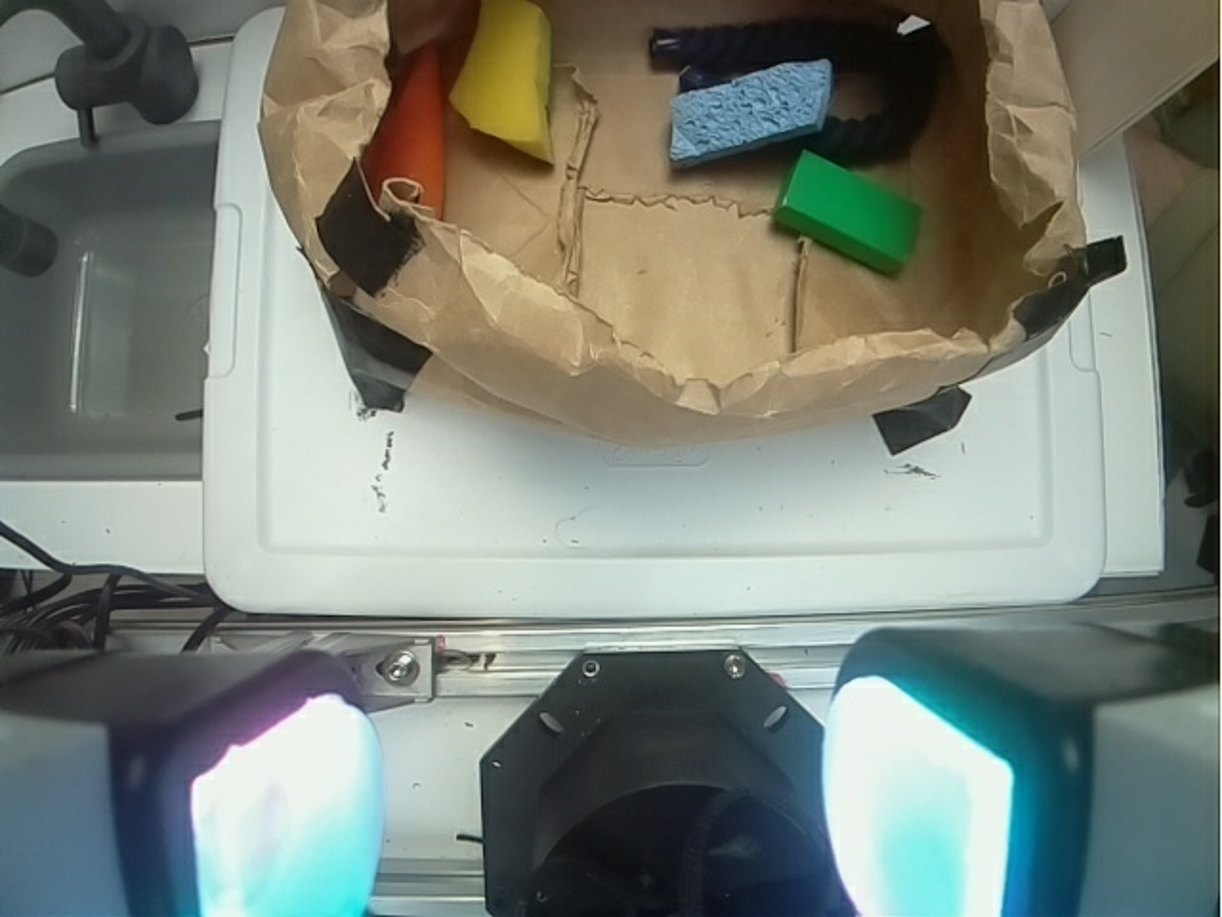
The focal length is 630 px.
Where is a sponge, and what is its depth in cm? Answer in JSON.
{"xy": [778, 104], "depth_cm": 24.7}
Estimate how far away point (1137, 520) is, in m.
0.276
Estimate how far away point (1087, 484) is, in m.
0.277
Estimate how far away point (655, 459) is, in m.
0.280
